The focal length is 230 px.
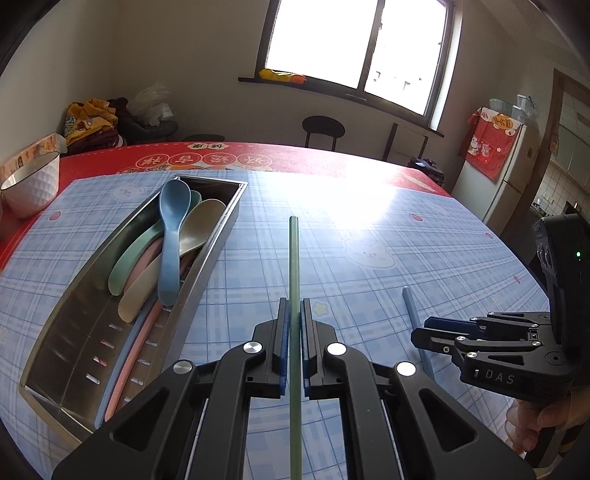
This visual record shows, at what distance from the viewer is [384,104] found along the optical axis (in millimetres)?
1283

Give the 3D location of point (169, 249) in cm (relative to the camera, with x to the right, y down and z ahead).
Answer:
(-9.9, 0.3, 16.2)

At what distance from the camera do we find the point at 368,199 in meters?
0.387

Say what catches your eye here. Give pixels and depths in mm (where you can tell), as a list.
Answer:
- green chopstick (294,266)
- fridge (509,177)
- blue spoon (172,236): 174 mm
- stool (323,129): 1158 mm
- white bowl (31,188)
- metal tray (89,329)

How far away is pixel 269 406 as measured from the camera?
0.378 feet

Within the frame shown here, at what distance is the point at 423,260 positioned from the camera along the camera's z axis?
270mm

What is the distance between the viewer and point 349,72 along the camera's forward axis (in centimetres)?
113.6

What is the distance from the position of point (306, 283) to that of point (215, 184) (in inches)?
6.11

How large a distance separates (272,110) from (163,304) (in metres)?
1.236

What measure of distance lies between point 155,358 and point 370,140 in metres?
1.576

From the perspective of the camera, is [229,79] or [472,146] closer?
[229,79]

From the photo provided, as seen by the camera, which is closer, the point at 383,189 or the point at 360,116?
the point at 383,189

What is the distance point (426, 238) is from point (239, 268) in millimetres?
288

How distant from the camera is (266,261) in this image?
0.715ft

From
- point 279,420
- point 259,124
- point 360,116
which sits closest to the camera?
point 279,420

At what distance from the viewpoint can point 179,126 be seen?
3.298ft

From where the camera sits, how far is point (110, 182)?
28.7cm

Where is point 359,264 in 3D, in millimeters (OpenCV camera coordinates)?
(72, 20, 240)
